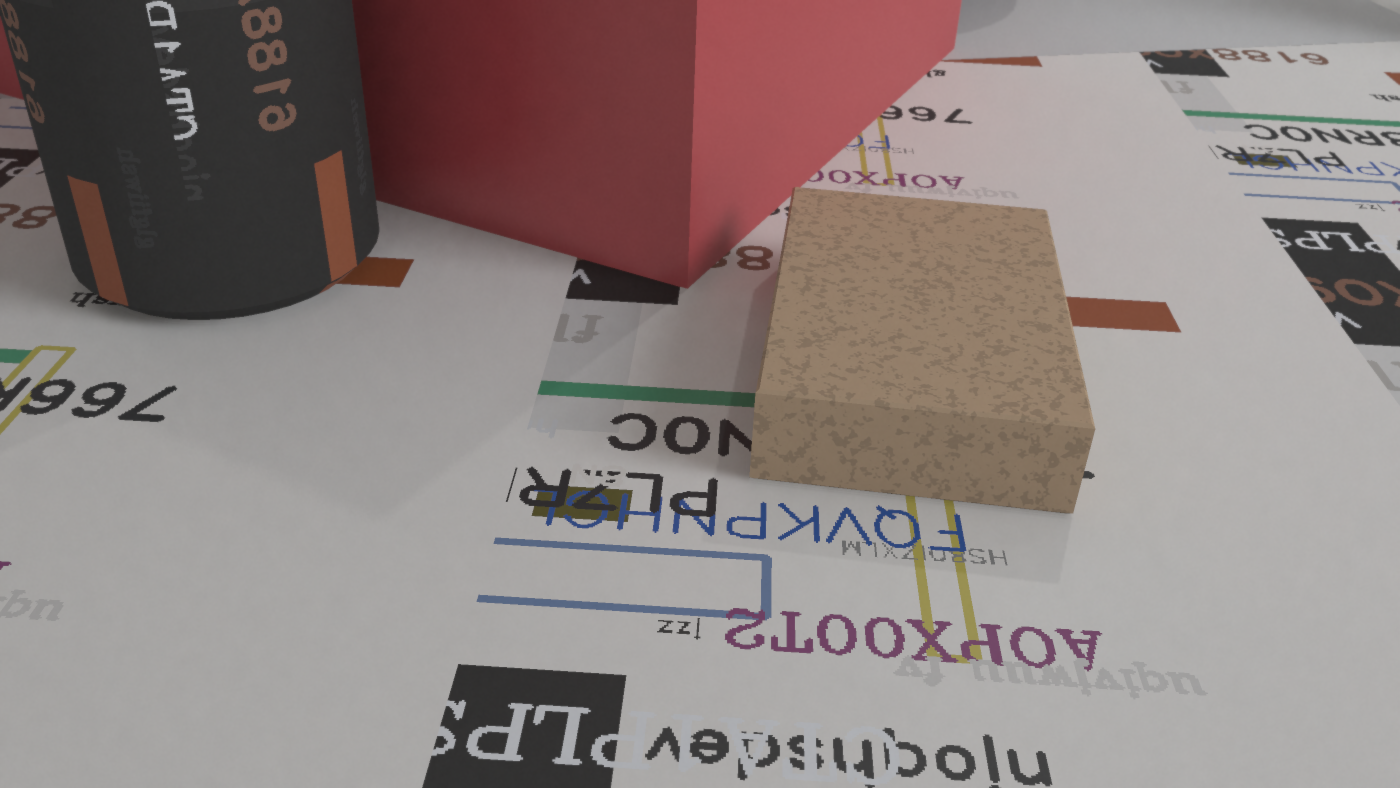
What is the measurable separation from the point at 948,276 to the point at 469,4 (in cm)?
15.7

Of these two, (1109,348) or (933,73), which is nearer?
(1109,348)

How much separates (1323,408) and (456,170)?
0.849 feet

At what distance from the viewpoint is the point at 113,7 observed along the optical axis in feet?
0.946

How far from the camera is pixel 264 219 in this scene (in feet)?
1.075

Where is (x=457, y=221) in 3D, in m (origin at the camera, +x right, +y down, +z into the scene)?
(-0.078, -0.055, 0.397)

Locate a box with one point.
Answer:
(921, 354)

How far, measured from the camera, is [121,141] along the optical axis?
307 mm

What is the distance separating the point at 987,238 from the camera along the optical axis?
345mm

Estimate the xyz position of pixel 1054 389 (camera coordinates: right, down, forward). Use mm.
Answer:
(81, -1, 282)

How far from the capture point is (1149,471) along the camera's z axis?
0.985 feet

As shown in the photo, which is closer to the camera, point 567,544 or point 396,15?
point 567,544

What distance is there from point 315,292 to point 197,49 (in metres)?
0.077

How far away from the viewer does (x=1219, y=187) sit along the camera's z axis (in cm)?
44.3

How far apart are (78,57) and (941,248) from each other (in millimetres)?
223

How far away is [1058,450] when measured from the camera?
0.903 feet

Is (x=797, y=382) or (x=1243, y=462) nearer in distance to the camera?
(x=797, y=382)

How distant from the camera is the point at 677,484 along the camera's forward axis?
11.40 inches
